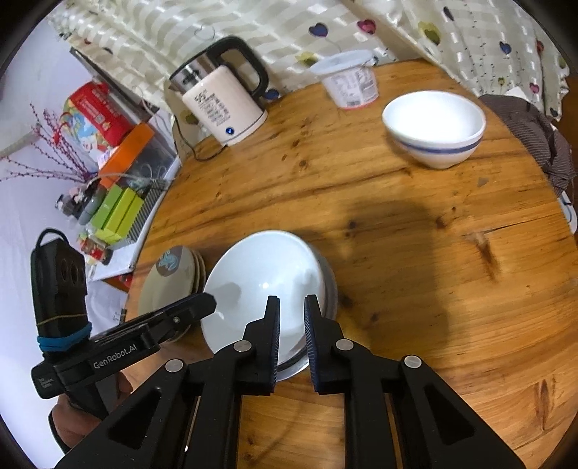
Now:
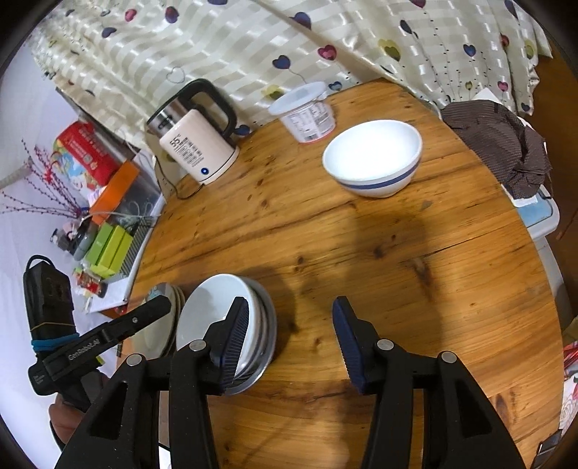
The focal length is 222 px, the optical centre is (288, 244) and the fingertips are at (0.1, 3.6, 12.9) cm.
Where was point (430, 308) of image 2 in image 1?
[491, 287]
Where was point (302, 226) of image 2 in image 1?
[349, 189]
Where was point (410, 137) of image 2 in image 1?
[471, 112]
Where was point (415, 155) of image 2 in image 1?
[481, 129]
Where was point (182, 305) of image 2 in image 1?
[201, 271]
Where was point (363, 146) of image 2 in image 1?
[420, 114]
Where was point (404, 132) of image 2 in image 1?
[464, 106]
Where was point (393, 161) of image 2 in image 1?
[455, 131]
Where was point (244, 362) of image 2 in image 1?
[294, 353]
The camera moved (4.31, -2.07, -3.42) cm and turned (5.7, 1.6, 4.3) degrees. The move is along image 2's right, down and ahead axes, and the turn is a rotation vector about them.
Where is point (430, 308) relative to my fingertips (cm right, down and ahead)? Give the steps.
Same point in image 1: (491, 287)
Lens distortion: too large to triangulate
Estimated depth ~ 15.6 cm
Right of the camera ~ 12.0 cm
Down from the camera ~ 5.5 cm
From the fingertips = (right, down, depth) - fingertips = (12.0, 5.5, 15.6) - (0.1, 3.6, 12.9) = (11.9, 1.9, 2.7) cm
Between the fingers? no
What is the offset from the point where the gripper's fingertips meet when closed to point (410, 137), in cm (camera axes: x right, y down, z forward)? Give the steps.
Same point in image 1: (471, 112)
Lens distortion: too large to triangulate
Estimated depth ~ 19.6 cm
Right of the camera ~ 13.3 cm
Down from the camera ~ -11.7 cm
From the fingertips = (right, down, depth) - fingertips = (13.3, -11.7, 19.6) - (0.1, 3.6, 12.9) = (13.2, -15.3, 6.7) cm
Between the fingers? no
